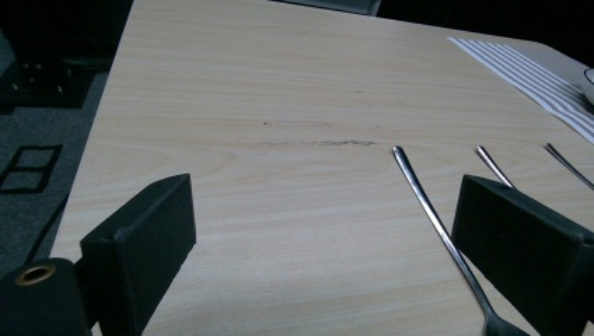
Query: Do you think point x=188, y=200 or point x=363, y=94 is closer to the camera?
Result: point x=188, y=200
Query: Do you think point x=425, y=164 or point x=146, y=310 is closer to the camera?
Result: point x=146, y=310
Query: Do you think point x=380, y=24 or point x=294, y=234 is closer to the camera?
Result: point x=294, y=234
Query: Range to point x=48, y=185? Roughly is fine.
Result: 848 mm
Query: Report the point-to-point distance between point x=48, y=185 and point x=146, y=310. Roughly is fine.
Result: 1026 mm
